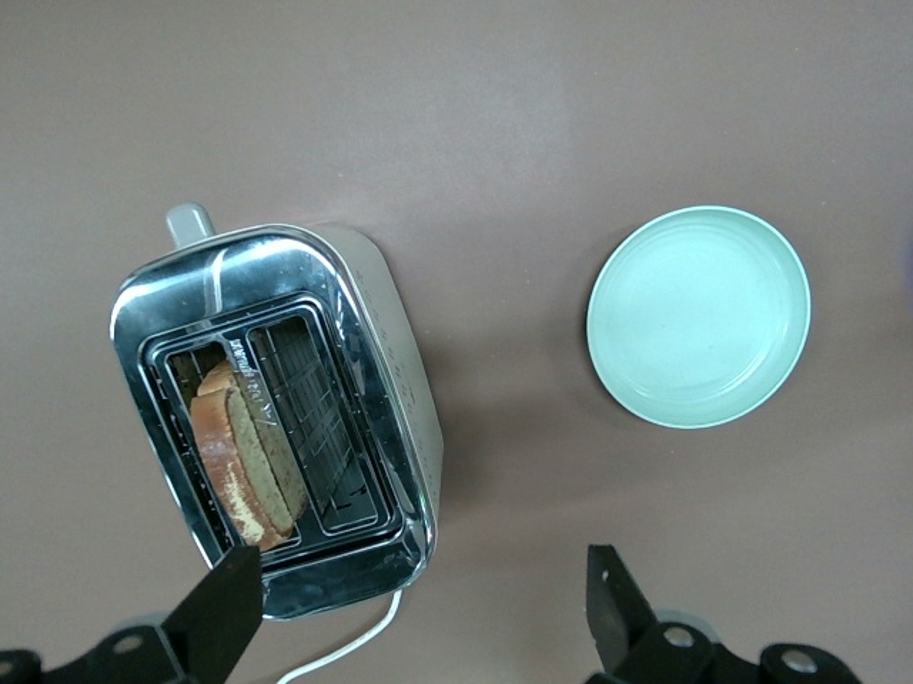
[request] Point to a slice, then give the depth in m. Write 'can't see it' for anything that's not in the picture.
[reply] (244, 456), 0.296 m
